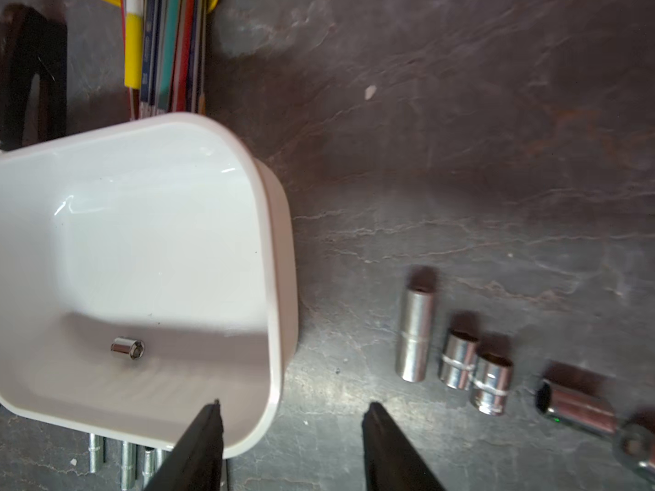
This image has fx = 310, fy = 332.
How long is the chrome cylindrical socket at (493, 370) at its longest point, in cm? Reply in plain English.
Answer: At its longest, the chrome cylindrical socket at (493, 370) measures roughly 2.9 centimeters.
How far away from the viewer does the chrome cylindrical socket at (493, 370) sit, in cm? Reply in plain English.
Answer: The distance from the camera to the chrome cylindrical socket at (493, 370) is 15.6 centimeters.
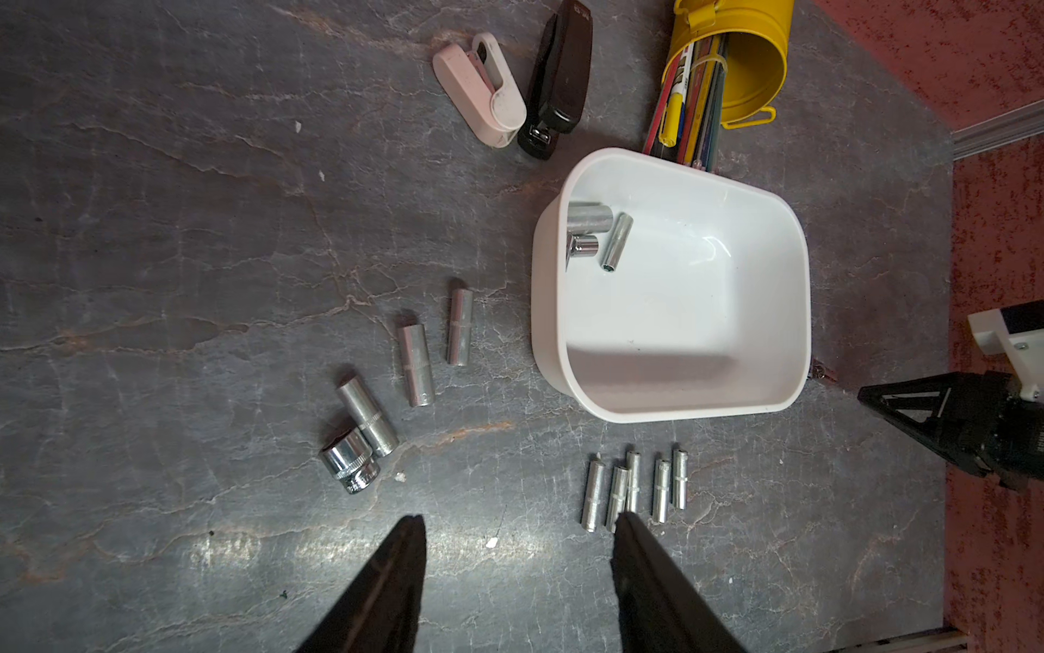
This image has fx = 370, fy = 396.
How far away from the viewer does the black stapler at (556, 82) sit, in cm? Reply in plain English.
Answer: The distance from the camera to the black stapler at (556, 82) is 24.7 centimeters.
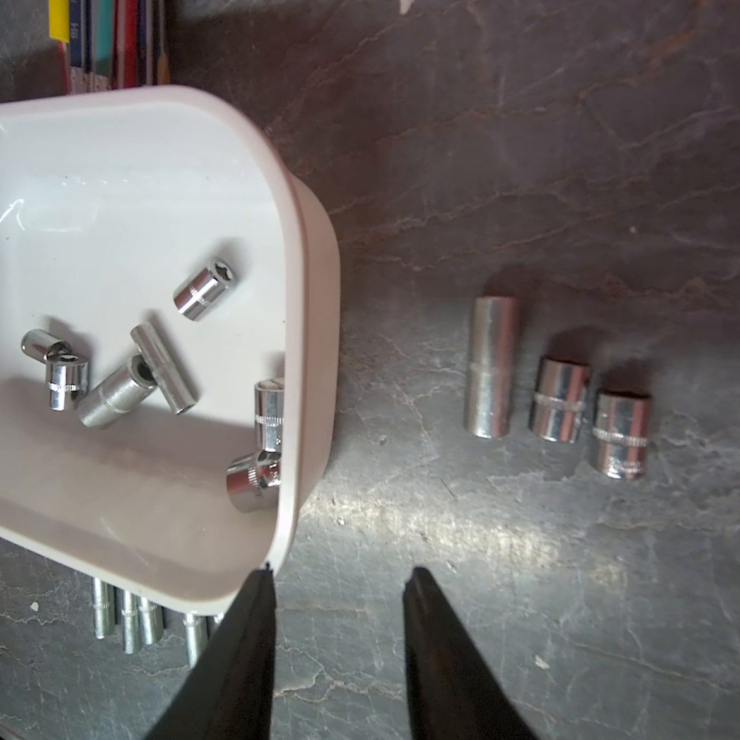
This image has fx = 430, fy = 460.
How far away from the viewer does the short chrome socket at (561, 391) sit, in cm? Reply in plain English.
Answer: The distance from the camera to the short chrome socket at (561, 391) is 14.4 centimeters.
